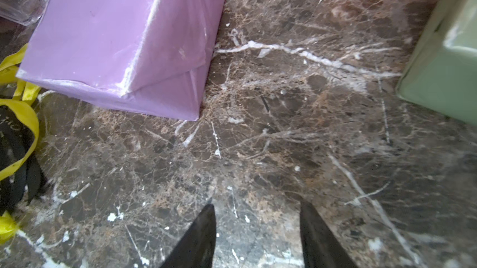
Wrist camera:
(1) If the end effector should aim straight at the lilac box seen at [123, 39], what in-plane move is needed? Measure in inches.
Solution: left by 3.7 inches / up by 2.7 inches
(2) how far forward along the gripper's axis is the lilac box relative to the finger tips
Measure in inches.
Solution: approximately 2.8 inches
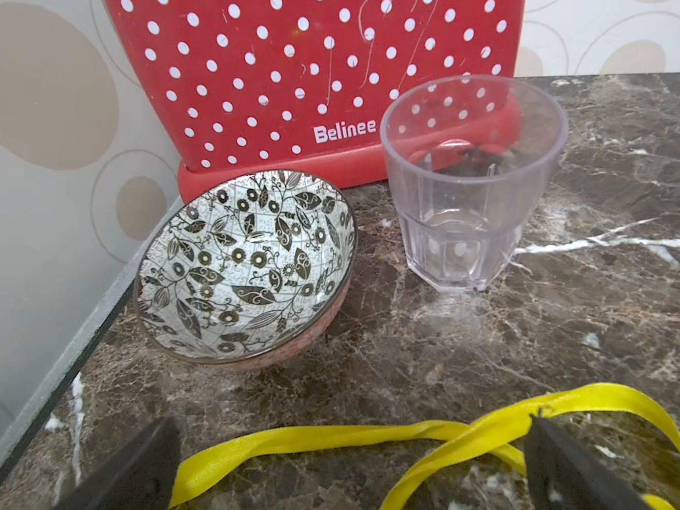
(3) how far forward along the gripper's axis is the patterned bowl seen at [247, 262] relative to the finger tips
Measure in inches.
Solution: approximately 5.4 inches
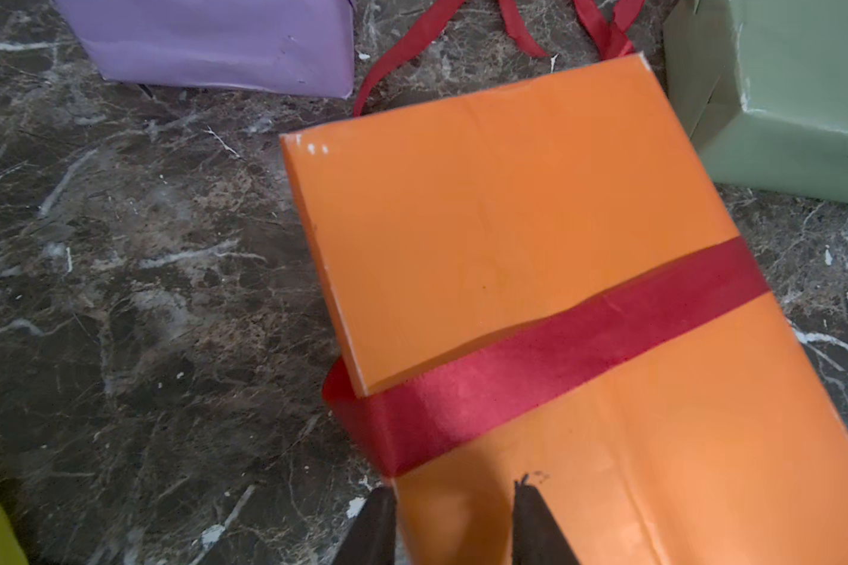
(4) how far forward along the gripper's axis is the lilac box seen at [189, 6] relative to the finger tips
Measure in inches.
Solution: approximately 6.4 inches
